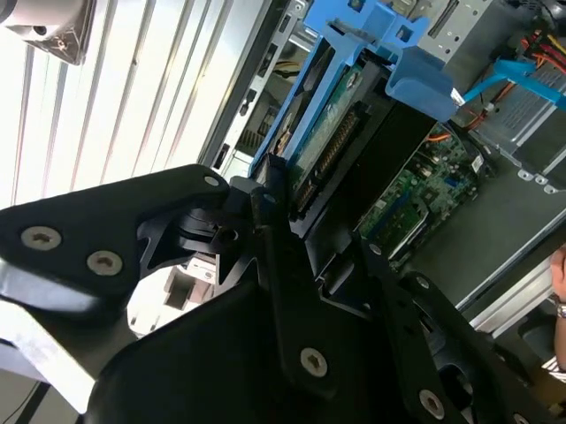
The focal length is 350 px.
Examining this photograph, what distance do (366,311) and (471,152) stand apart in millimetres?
366

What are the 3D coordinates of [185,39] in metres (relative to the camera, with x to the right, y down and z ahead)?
(-0.116, -0.207, 0.420)

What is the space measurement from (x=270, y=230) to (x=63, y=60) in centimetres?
46.0

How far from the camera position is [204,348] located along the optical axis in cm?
6.5

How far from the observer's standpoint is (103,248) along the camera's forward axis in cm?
7.1

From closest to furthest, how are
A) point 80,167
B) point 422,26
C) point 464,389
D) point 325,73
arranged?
point 464,389 → point 325,73 → point 422,26 → point 80,167

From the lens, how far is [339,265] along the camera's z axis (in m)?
0.128

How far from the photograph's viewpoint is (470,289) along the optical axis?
1.330 feet

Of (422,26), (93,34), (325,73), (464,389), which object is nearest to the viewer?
(464,389)

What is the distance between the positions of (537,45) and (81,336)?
1.190 feet

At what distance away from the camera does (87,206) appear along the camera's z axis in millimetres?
78

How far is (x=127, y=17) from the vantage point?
408 millimetres

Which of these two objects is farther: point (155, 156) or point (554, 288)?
point (554, 288)

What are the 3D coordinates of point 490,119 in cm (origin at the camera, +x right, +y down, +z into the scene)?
(22.7, -9.9, 37.7)

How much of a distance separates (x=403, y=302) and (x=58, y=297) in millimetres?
81

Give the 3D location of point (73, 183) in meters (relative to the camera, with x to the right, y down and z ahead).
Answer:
(-0.315, -0.041, 0.529)

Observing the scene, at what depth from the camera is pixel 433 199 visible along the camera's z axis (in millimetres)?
505

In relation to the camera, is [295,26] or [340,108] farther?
[295,26]

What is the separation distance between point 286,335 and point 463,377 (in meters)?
0.060

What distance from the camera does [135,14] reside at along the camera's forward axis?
40.7cm

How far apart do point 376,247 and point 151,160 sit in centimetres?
44.7

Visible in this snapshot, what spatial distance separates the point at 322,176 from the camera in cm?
12.2

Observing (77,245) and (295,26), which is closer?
(77,245)
